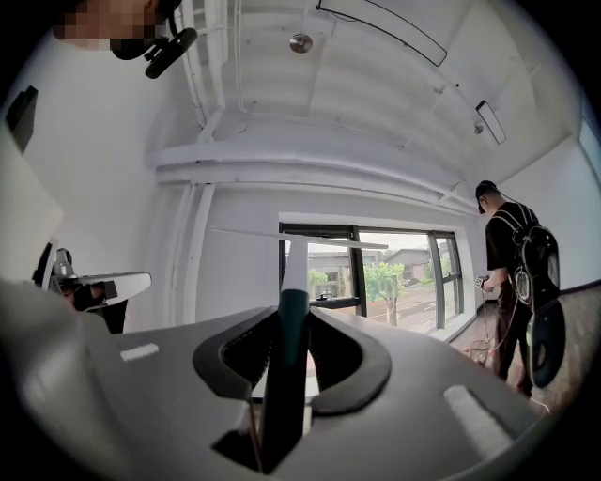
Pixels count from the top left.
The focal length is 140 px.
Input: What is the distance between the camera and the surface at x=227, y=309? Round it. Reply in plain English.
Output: Measured from the camera, the surface at x=227, y=309 is 41 inches away.
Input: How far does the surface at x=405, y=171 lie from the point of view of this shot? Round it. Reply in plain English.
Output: Seen from the camera, the surface at x=405, y=171 lies at a depth of 42 inches.
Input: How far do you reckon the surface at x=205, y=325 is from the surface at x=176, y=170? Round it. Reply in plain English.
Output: The vector from the surface at x=205, y=325 to the surface at x=176, y=170 has a length of 58 inches.
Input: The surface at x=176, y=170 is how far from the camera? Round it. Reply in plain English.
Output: Along the camera's viewing axis, the surface at x=176, y=170 is 37 inches out.
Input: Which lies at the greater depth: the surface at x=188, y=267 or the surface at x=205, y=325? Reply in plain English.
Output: Of the surface at x=188, y=267 and the surface at x=205, y=325, the one sitting further away is the surface at x=188, y=267.
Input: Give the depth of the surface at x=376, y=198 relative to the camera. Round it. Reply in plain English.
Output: Looking through the camera, the surface at x=376, y=198 is about 60 inches away.
